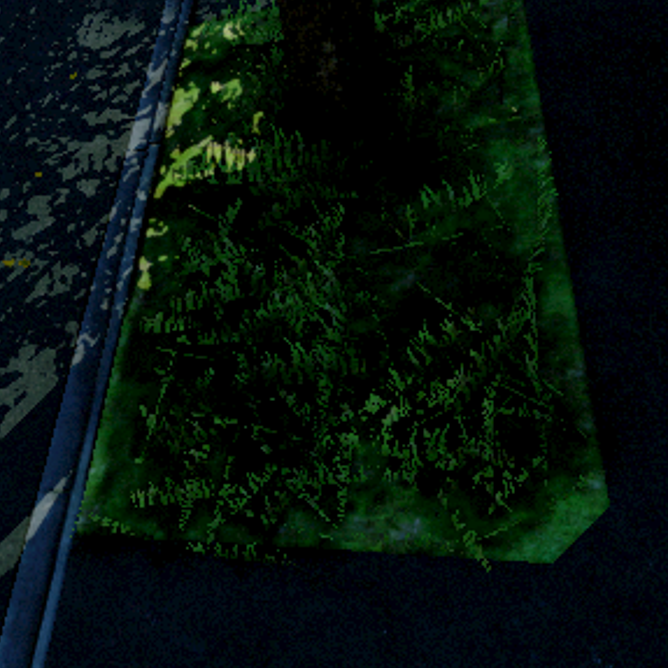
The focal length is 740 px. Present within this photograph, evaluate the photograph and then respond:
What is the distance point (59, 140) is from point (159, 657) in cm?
414

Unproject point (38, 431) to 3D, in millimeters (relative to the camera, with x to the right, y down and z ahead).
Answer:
(-1912, 628, 4621)

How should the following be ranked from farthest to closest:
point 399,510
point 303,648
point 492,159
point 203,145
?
point 203,145 → point 492,159 → point 399,510 → point 303,648

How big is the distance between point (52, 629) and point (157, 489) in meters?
0.91

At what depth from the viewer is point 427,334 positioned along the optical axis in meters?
4.34

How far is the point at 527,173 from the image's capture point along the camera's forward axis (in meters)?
4.94

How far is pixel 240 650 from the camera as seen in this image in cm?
381

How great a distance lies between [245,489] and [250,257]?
159 cm

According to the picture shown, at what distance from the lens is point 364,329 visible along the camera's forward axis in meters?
4.57

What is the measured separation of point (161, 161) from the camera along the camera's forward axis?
5655mm

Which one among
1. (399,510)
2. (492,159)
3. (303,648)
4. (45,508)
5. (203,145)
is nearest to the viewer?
(303,648)

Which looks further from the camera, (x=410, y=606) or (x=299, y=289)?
(x=299, y=289)

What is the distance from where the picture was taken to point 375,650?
3.73m

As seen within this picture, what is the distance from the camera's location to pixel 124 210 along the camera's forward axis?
5460 mm

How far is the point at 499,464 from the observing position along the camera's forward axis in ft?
13.3

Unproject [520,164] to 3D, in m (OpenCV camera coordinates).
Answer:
(1.13, -1.09, 4.90)

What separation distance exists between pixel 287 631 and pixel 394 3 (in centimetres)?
468

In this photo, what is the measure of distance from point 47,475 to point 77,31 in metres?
4.50

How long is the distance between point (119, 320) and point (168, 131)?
1786 millimetres

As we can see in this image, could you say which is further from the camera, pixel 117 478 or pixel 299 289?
pixel 299 289

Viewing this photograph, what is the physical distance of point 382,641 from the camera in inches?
147

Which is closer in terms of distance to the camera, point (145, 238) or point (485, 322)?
point (485, 322)

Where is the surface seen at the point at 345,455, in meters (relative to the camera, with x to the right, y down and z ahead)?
(0.02, 0.62, 4.15)
